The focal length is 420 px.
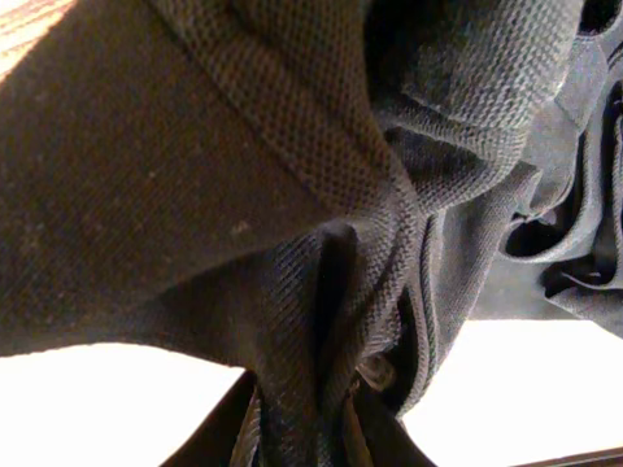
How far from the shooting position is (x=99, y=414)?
28.5cm

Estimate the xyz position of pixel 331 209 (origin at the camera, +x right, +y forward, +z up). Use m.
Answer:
(0.003, 0.067, 0.004)

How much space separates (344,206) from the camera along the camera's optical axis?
0.219ft

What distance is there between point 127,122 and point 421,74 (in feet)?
0.172

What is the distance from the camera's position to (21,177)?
0.061m

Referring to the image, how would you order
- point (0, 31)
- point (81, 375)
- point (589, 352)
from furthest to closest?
1. point (589, 352)
2. point (81, 375)
3. point (0, 31)

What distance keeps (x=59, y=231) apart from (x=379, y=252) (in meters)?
0.052

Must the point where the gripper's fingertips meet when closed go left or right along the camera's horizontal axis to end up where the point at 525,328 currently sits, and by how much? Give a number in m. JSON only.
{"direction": "right", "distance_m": 0.139}

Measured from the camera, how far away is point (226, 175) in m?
0.066

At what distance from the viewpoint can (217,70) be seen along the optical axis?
0.196ft

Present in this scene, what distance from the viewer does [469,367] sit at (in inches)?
11.45

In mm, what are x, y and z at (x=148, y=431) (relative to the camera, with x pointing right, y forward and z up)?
(-119, 302, -144)

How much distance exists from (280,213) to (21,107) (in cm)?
4.1

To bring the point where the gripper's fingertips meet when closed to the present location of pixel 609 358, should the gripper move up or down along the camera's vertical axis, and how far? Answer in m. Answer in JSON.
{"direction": "down", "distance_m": 0.055}

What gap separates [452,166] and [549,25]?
3.0cm

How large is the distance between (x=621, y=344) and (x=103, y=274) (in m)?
0.337

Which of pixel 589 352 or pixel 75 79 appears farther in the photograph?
pixel 589 352

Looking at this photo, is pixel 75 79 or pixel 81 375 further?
pixel 81 375

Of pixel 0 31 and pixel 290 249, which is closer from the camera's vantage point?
pixel 290 249

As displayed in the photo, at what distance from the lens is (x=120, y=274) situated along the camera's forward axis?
69 millimetres

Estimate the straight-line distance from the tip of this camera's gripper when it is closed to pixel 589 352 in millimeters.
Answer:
281

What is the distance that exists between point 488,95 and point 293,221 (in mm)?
42

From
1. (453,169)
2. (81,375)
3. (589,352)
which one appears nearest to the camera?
(453,169)

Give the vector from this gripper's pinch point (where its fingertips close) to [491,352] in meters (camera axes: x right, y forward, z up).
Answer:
(0.122, 0.187, -0.045)

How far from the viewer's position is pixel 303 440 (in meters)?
0.064

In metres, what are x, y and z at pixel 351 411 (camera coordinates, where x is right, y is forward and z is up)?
(0.006, 0.067, -0.028)

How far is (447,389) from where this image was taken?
303mm
